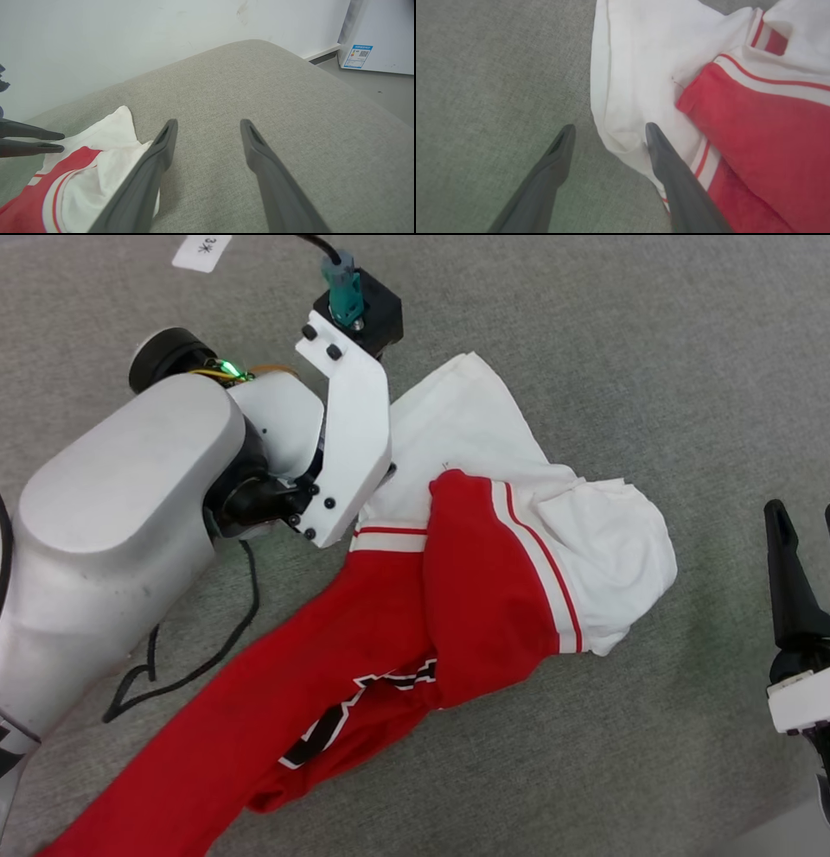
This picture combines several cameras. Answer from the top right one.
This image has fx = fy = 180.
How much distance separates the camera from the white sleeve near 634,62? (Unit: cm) Around 12 cm.
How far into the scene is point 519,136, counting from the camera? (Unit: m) Roughly 0.11 m.
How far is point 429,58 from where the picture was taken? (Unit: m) Roughly 0.10 m.
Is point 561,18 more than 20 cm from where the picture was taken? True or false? false
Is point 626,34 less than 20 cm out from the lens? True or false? true
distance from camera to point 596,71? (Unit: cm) The camera is 12 cm from point 596,71.
